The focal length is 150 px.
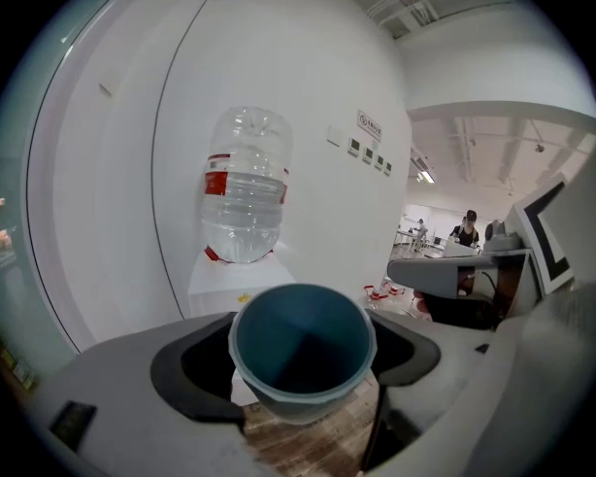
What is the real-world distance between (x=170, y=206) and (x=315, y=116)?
0.751m

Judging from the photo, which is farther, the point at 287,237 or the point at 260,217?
the point at 287,237

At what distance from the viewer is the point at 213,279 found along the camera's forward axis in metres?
0.357

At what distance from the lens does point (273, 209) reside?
0.394 metres

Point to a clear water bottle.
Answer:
(246, 187)

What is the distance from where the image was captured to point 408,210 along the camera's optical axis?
5.161 metres

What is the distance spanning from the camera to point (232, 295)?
34.5cm

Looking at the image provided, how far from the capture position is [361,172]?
83.3 centimetres

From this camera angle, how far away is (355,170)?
806 millimetres

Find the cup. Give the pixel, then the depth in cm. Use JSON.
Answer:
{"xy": [303, 350], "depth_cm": 10.5}

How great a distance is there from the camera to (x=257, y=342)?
8.5cm

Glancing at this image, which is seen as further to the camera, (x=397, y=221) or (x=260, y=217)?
(x=397, y=221)

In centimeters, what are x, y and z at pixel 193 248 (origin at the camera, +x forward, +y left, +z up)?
(50.1, 40.5, -3.8)

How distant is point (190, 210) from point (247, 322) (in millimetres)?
553

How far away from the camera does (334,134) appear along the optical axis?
0.671 m

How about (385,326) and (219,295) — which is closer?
(385,326)

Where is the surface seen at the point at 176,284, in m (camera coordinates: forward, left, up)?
(0.491, 0.502, -0.189)

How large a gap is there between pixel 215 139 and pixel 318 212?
566 millimetres

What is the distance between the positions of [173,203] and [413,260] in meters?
0.650
